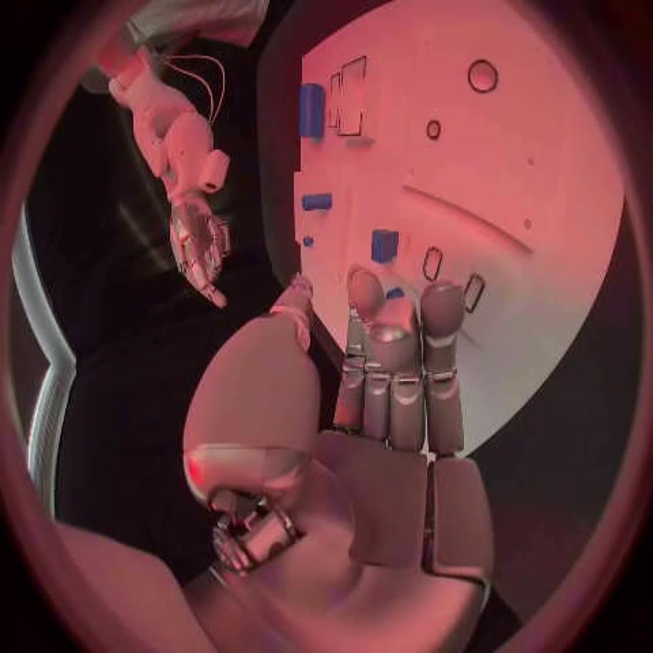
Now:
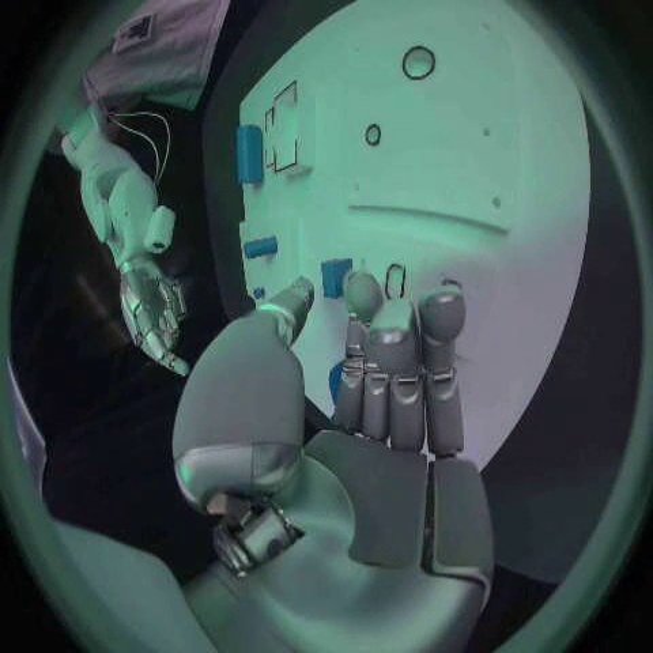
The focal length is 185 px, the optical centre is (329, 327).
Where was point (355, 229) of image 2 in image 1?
[406, 207]
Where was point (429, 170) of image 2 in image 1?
[476, 178]
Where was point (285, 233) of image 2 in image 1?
[340, 193]
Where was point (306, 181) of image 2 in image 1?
[366, 152]
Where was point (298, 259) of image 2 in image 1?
[350, 219]
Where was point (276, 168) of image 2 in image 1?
[339, 132]
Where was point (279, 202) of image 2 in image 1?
[338, 162]
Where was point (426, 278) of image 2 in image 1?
[458, 267]
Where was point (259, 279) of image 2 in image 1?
[309, 229]
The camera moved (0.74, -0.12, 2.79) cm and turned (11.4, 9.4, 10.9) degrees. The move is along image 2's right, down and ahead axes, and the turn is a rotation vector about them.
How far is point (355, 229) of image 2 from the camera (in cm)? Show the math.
In image 1: (406, 207)
Lens distortion: too large to triangulate
Depth by eye: about 13.8 cm
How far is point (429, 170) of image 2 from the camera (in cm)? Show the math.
In image 1: (476, 178)
Lens distortion: too large to triangulate
Depth by eye: about 8.4 cm
